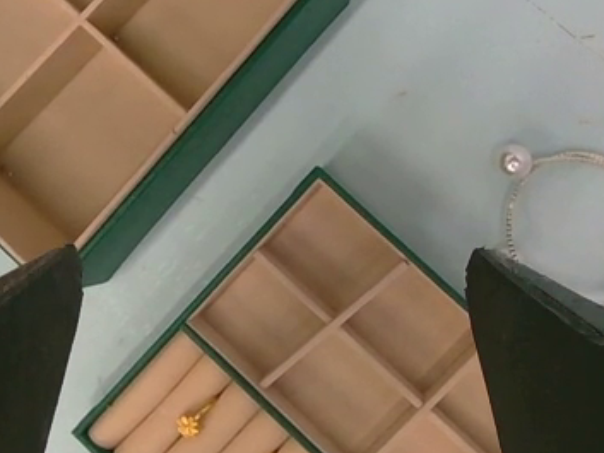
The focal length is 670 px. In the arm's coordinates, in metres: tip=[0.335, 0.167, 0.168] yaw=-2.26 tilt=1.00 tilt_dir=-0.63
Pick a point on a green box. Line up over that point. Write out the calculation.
Green box: pixel (317, 185)
Going straight down, the gripper lands at: (309, 261)
Offset right in the picture ≈ 0.004 m
Offset up in the picture ≈ 0.033 m
Picture right, in the arm's axes = (cos(yaw), sin(yaw)) = (cos(-2.26), sin(-2.26)) = (-0.636, -0.772)
Picture up, in the arm's axes = (-sin(yaw), cos(yaw)) = (0.772, -0.636)
Move = offset right × picture right + offset up × picture up = 0.004 × (-0.636, -0.772) + 0.033 × (0.772, -0.636) = (0.023, -0.024) m
Goal = tip + move = (0.335, 0.167) + (0.023, -0.024) = (0.358, 0.143) m
Length of the move = √(0.023² + (-0.024)²) = 0.033 m
Lined up already (within 0.02 m)? 0.033 ≥ 0.02, so no
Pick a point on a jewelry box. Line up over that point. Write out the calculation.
Jewelry box: pixel (302, 429)
Going straight down, the gripper lands at: (309, 261)
Offset right in the picture ≈ -0.003 m
Offset up in the picture ≈ -0.070 m
Picture right, in the arm's axes = (cos(yaw), sin(yaw)) = (cos(-2.26), sin(-2.26)) = (-0.636, -0.772)
Picture up, in the arm's axes = (-sin(yaw), cos(yaw)) = (0.772, -0.636)
Move = offset right × picture right + offset up × picture up = -0.003 × (-0.636, -0.772) + (-0.070) × (0.772, -0.636) = (-0.052, 0.047) m
Goal = tip + move = (0.335, 0.167) + (-0.052, 0.047) = (0.283, 0.214) m
Length of the move = √((-0.052)² + 0.047²) = 0.070 m
Lined up already (within 0.02 m)? 0.070 ≥ 0.02, so no
